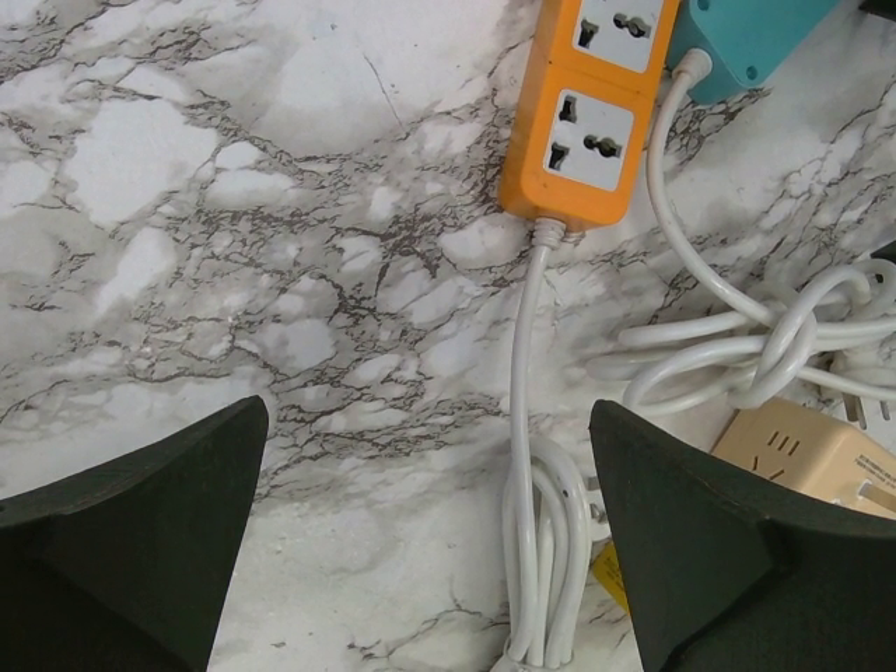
> The arm must reach the orange power strip, starting from the beige cube plug adapter; which direction across the image is that, left or right?
Left.
> If a sheet were pulled sideways across the picture so it covered the beige cube plug adapter before the orange power strip, which side would it come from, left or right?
Right.
